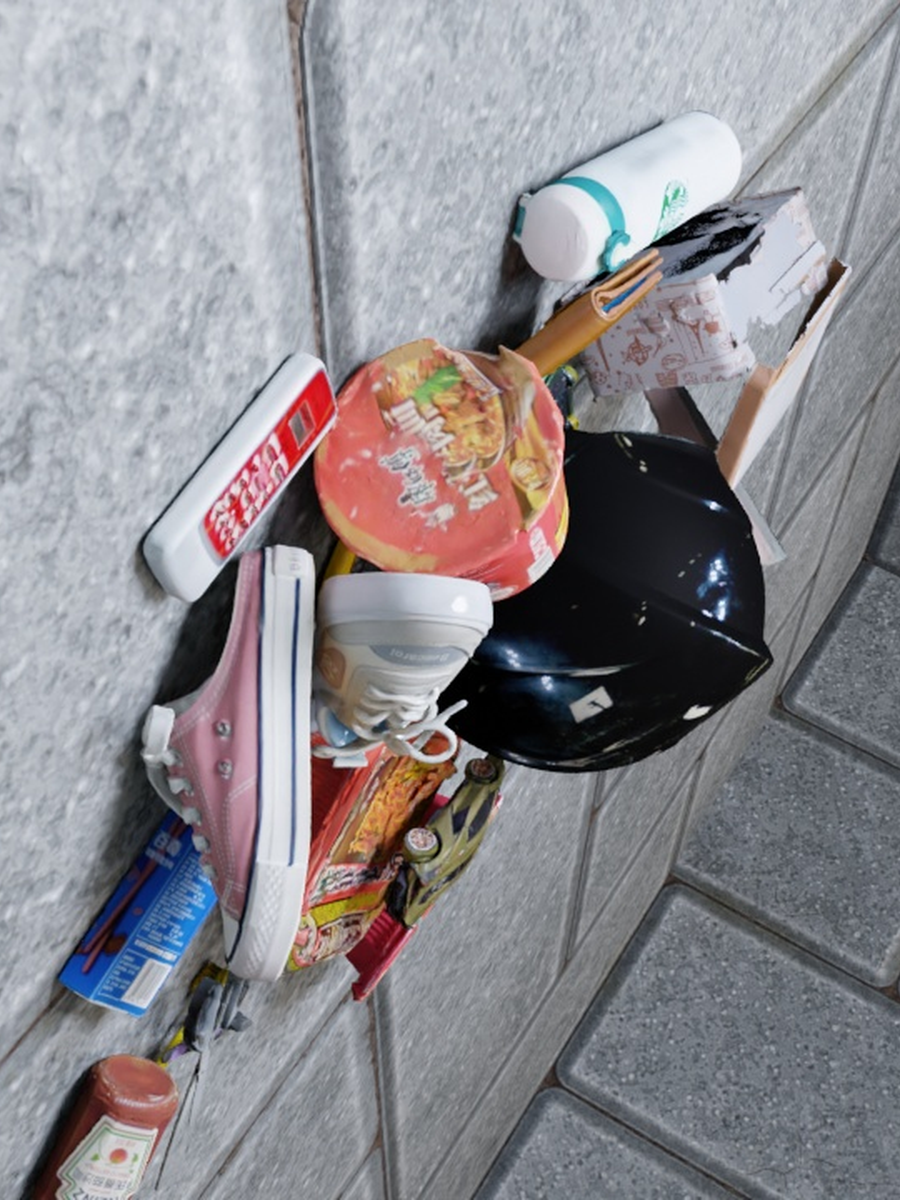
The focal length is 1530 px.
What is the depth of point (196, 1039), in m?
1.02
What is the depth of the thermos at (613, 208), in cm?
100.2
